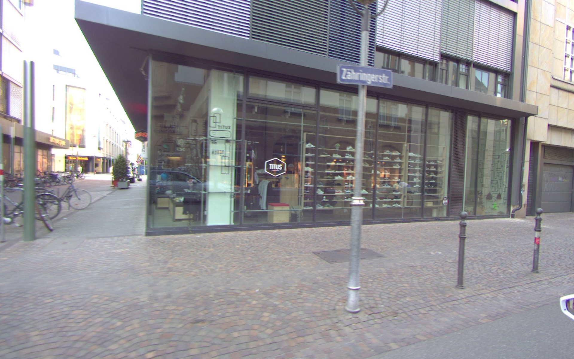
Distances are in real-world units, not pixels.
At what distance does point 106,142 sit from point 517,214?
85672 mm

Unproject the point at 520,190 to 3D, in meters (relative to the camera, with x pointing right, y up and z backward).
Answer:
(9.53, -0.34, -12.14)

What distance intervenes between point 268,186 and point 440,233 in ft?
16.3

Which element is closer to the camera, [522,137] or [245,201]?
[245,201]

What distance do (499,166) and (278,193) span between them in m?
9.39

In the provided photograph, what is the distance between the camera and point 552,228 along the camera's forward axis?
8971 millimetres

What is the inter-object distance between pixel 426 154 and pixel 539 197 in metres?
8.66

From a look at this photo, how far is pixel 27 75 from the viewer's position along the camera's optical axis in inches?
219

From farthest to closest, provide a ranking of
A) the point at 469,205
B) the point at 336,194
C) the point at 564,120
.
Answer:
the point at 564,120 → the point at 469,205 → the point at 336,194

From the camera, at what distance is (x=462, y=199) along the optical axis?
437 inches

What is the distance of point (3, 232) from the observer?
6090 mm

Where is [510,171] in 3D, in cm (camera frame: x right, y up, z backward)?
(879, 40, -1170)

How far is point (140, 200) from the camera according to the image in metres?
9.82

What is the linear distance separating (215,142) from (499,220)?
9.74 m

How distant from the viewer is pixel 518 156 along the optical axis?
38.2 ft

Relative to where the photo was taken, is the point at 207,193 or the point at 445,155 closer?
the point at 207,193

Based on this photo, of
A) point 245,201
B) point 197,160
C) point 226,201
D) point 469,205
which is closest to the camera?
point 197,160

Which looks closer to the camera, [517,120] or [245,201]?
[245,201]

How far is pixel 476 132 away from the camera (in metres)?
10.7

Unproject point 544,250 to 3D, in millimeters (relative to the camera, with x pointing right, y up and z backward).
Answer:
(5411, -1393, -6238)

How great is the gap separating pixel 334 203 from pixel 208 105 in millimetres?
5272

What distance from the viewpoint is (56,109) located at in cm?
5552

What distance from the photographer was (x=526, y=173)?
42.3 ft
